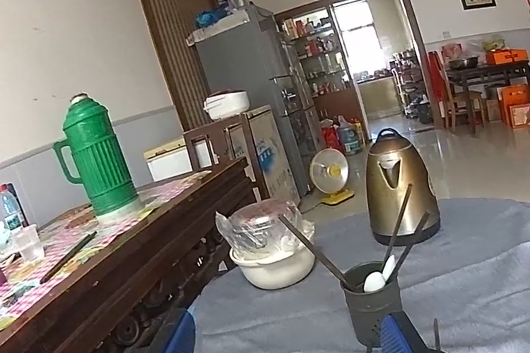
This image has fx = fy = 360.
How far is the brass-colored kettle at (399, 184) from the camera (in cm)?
72.0
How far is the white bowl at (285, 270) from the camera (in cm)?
70.0
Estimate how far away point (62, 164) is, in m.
0.75
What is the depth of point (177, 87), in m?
2.61
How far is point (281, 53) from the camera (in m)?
3.27
